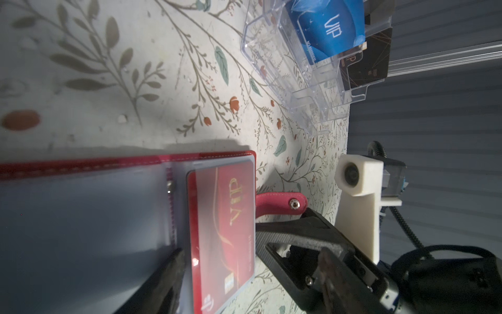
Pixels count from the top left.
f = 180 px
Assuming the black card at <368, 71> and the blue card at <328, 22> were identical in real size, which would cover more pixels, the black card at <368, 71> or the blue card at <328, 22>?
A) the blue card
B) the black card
A) the blue card
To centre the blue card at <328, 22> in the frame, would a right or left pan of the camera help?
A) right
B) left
A) right
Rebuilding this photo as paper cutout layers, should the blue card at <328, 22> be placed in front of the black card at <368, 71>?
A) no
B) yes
B) yes
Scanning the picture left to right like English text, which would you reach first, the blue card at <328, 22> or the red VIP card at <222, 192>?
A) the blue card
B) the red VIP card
B) the red VIP card
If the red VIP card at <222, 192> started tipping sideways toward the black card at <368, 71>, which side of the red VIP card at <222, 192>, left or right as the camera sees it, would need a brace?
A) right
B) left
A) right
